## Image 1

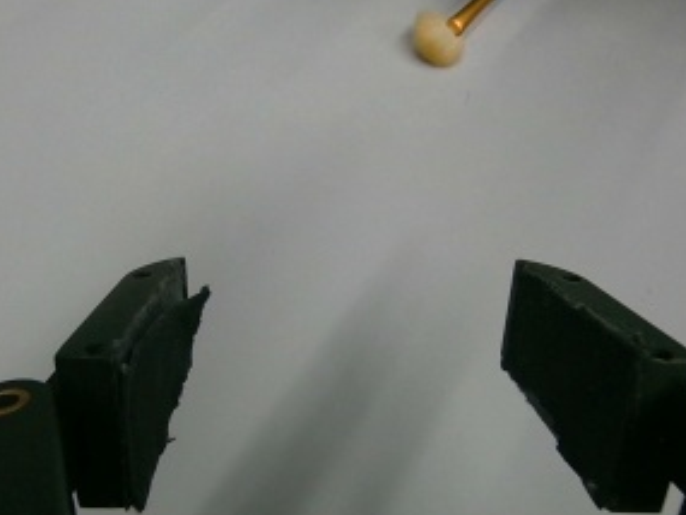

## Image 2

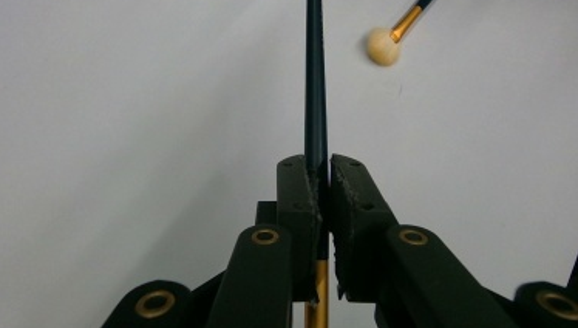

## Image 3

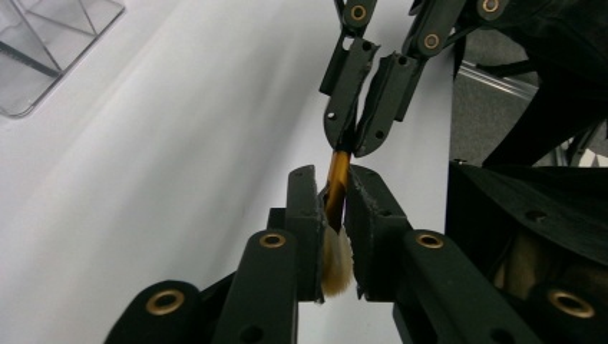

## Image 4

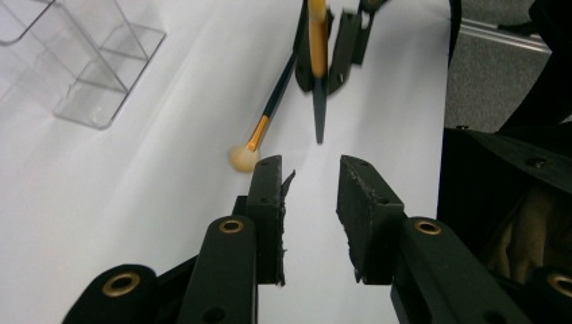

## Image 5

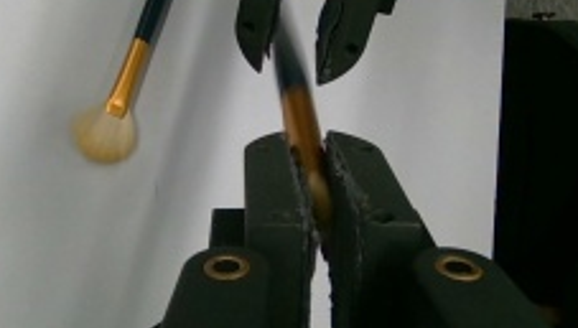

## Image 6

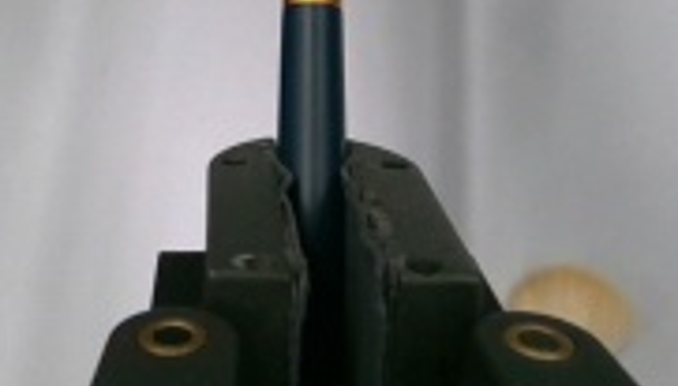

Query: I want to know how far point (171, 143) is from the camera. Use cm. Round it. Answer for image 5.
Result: 23 cm
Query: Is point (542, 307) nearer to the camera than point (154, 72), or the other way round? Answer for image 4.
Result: Point (542, 307)
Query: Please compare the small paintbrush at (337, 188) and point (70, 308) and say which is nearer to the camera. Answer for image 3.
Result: The small paintbrush at (337, 188)
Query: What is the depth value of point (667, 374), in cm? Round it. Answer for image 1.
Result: 7 cm
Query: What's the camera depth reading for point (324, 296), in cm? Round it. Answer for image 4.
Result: 21 cm
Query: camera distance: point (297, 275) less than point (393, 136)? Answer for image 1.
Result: Yes
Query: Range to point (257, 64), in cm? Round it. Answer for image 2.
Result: 22 cm
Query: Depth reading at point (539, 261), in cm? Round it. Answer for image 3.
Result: 29 cm
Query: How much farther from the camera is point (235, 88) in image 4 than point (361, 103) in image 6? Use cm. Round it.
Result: 6 cm
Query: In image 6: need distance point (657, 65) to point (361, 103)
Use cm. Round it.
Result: 8 cm
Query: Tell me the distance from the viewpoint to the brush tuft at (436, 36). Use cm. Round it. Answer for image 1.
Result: 23 cm
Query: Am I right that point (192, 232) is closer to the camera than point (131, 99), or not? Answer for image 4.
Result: Yes
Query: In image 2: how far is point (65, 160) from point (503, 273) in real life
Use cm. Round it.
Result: 26 cm
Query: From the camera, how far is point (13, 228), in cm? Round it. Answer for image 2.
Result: 18 cm
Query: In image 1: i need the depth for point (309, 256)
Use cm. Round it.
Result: 19 cm
